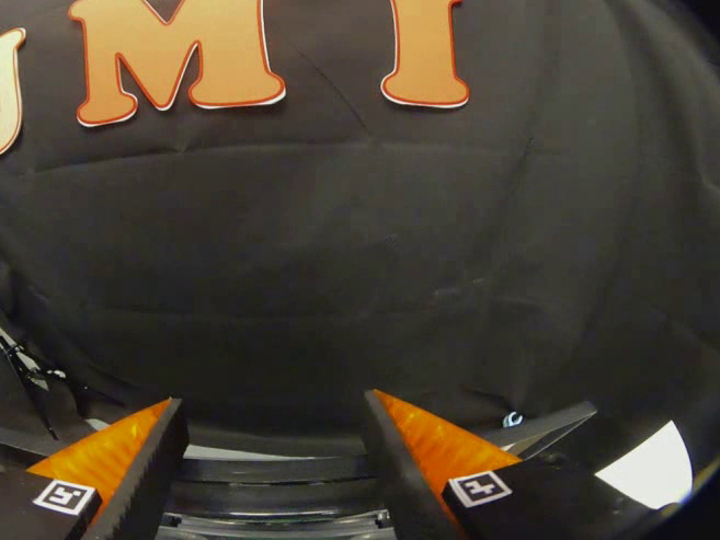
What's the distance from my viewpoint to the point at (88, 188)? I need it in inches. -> approximately 20.8 in
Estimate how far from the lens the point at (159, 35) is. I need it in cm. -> approximately 40.2 cm
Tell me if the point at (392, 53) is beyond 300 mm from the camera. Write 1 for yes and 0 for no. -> 1
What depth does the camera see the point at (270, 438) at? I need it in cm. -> approximately 100.0 cm
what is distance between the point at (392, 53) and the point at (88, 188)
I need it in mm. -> approximately 634 mm
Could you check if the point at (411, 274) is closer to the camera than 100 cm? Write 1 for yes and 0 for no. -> 1
